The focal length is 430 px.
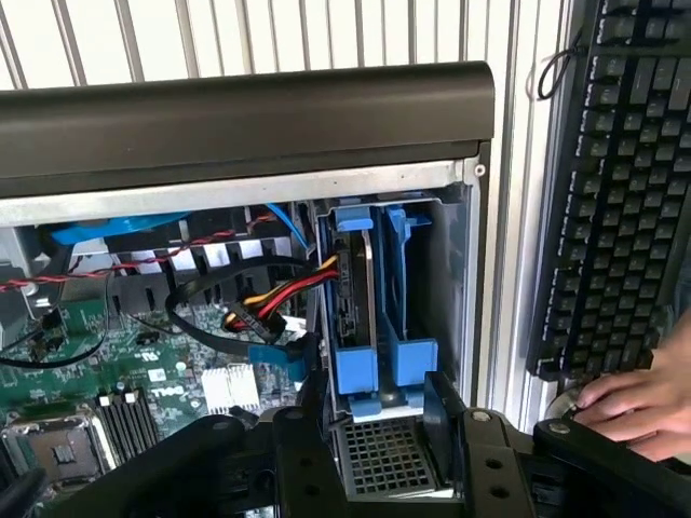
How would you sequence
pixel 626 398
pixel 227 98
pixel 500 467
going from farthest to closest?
pixel 626 398 > pixel 227 98 > pixel 500 467

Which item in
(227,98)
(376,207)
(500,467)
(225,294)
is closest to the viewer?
(500,467)

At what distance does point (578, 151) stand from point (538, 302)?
0.142 meters

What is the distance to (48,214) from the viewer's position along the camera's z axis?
0.546ft

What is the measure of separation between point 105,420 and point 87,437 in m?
0.026

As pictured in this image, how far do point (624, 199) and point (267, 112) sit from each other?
12.67 inches

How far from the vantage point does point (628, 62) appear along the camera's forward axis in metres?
0.309

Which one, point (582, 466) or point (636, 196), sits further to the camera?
point (636, 196)

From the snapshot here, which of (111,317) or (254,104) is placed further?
(111,317)

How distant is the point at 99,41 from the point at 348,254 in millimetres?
251

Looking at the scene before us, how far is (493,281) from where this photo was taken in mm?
402

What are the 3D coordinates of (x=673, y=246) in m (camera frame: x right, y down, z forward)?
(0.293, -0.015, 0.375)

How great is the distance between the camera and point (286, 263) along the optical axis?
0.250m

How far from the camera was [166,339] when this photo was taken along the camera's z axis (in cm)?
35.7

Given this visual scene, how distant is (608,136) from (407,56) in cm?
17.0

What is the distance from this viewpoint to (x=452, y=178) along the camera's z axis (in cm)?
18.1

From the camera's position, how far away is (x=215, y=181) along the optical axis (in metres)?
0.170

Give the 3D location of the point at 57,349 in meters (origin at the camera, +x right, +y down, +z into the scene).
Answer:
(-0.233, 0.069, 0.341)

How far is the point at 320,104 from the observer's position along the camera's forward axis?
16.4cm

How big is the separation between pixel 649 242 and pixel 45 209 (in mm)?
434

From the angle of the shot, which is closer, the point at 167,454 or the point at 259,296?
the point at 167,454

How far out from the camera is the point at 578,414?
1.418ft

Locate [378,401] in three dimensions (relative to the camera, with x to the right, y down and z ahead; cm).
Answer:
(1.8, 7.5, 23.0)
